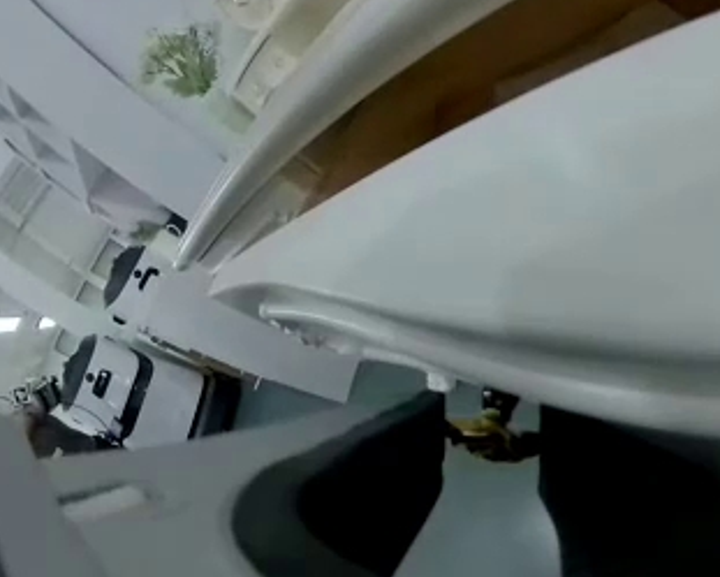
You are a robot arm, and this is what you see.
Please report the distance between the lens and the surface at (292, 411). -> about 1.879 m
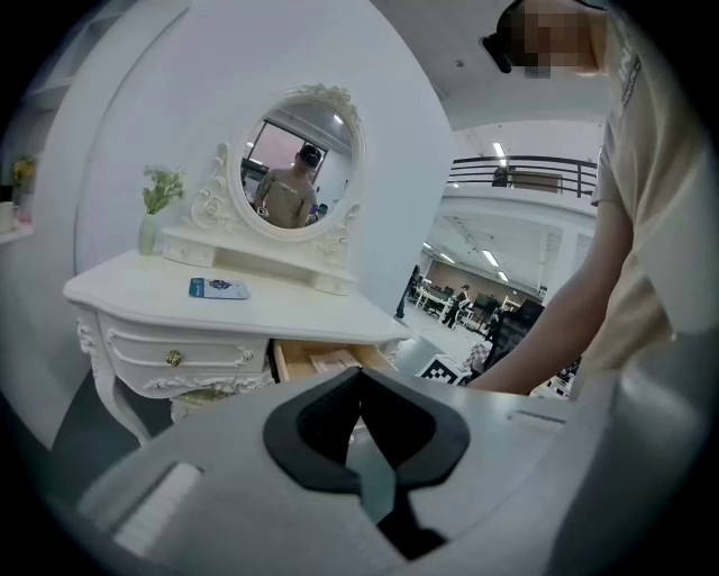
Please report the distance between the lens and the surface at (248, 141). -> about 0.476 m
